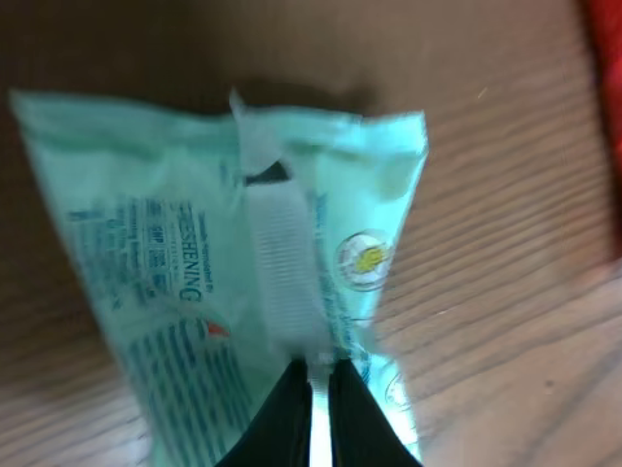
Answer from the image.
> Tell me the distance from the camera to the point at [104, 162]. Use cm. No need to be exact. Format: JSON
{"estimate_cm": 10}
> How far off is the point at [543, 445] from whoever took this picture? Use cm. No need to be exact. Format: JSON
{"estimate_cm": 16}
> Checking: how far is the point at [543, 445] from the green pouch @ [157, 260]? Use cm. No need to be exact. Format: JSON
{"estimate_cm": 16}
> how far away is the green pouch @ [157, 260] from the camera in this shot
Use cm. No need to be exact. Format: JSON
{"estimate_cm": 10}
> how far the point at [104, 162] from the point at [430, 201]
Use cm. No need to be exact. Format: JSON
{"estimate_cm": 9}
